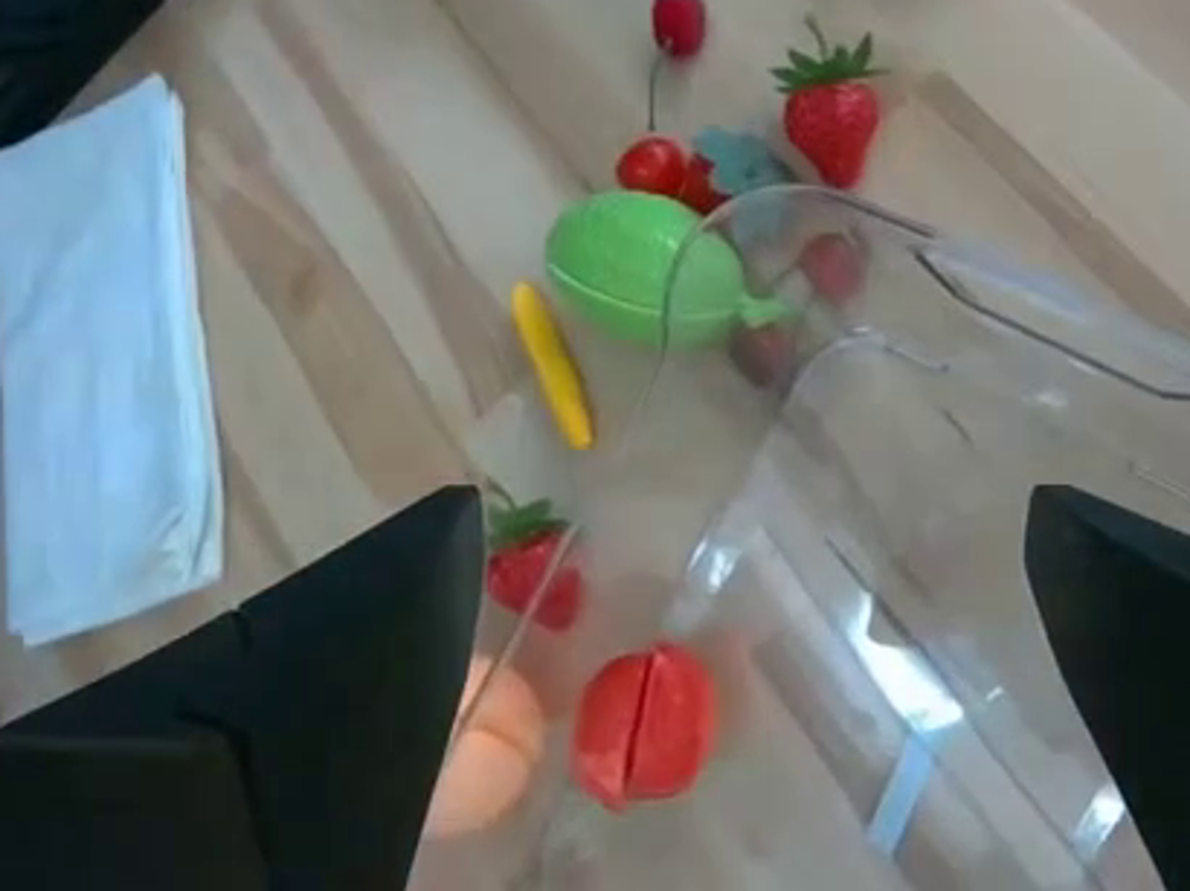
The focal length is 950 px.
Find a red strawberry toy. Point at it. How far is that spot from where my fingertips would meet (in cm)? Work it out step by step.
Where the fingertips would meet: at (784, 528), depth ≈ 10.9 cm
Red strawberry toy: at (828, 117), depth ≈ 30.5 cm
Forward = object depth − fingertip depth = 30.5 − 10.9 = 19.6 cm
Right of the fingertips ≈ 3.3 cm
Down from the fingertips ≈ -9.9 cm
Distance = √(forward² + right² + down²) = √(19.6² + 3.3² + (-9.9)²) = 22.2 cm
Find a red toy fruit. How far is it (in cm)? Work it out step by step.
Location: (648, 700)
Opposite edges: (572, 750), (715, 702)
Span in the image = √((715 − 572)² + (750 − 702)²) = 151 px
Actual span ≈ 4.5 cm
Distance = focal length × actual span ÷ span in the image = 950 × 4.5 ÷ 151 = 28.3 cm
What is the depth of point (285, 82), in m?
0.421
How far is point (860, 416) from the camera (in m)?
0.312
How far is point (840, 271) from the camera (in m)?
0.323
